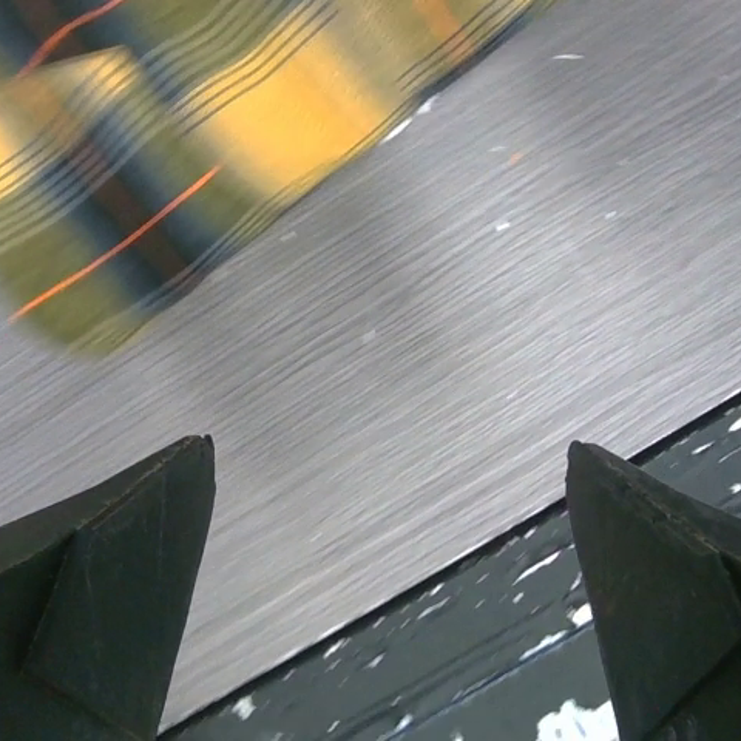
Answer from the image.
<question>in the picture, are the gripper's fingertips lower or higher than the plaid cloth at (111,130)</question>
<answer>Lower</answer>
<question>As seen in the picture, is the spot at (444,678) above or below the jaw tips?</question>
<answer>Below</answer>
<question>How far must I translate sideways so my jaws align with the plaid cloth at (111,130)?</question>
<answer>Left 11.8 cm</answer>
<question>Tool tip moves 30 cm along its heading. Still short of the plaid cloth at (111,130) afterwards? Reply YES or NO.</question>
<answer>NO</answer>
